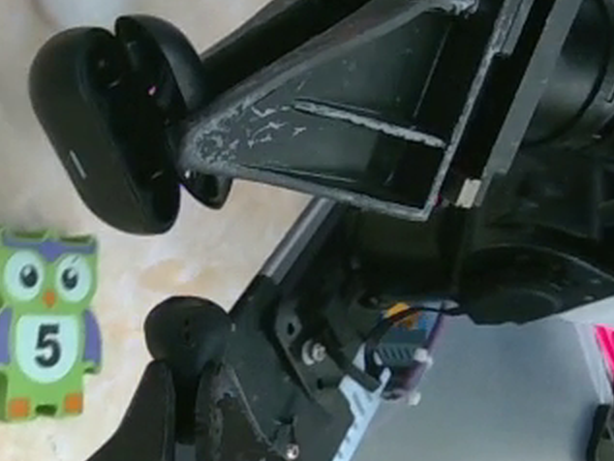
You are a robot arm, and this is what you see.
### What's the as-the-crow-flies distance from the tiny black earbud at 186,332 to the point at 62,18?
A. 0.218 m
B. 0.086 m
C. 0.137 m
A

### How far is the point at 105,215 from where the picture was taken?
A. 0.081 m
B. 0.140 m
C. 0.420 m
D. 0.243 m
D

### Say the depth of the point at 545,374.
A. 0.753 m
B. 3.079 m
C. 0.372 m
D. 1.523 m
A

